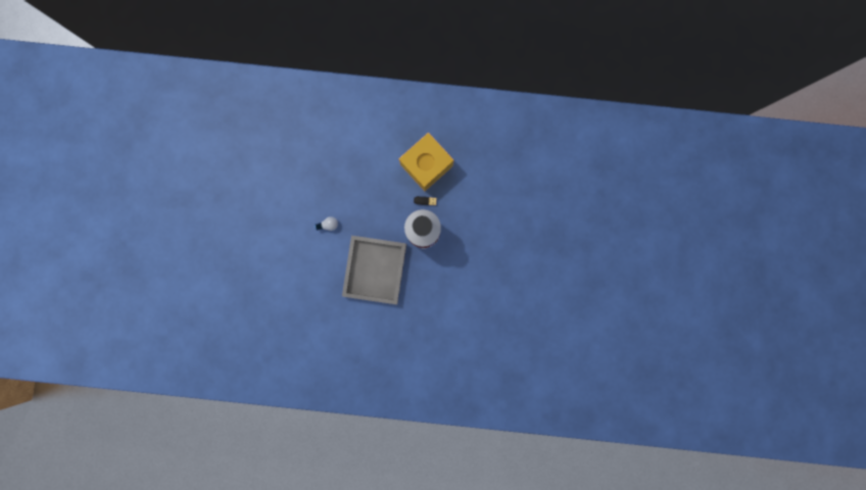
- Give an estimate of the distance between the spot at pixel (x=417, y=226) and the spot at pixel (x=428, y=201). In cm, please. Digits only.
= 12.1
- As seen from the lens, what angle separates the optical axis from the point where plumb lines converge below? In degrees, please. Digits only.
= 3
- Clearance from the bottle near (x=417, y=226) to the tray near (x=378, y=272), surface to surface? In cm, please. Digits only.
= 0.7
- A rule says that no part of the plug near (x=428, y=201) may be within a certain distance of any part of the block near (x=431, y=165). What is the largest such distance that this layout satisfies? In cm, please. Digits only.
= 0.9
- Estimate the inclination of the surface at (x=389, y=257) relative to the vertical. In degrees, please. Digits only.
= 90
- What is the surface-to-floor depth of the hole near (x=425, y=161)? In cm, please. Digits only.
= 0.7
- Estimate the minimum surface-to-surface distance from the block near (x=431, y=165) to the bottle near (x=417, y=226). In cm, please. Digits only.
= 4.1
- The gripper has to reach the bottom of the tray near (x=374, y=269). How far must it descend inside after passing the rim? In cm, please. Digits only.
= 1.3
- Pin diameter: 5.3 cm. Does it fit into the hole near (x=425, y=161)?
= No.
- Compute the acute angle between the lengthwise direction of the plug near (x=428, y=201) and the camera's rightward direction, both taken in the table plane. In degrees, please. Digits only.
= 4
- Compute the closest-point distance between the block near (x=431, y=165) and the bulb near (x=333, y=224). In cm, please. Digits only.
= 14.2
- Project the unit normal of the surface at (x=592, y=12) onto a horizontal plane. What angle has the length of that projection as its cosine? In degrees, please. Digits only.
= 0
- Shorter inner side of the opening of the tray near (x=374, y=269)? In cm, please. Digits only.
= 7.9
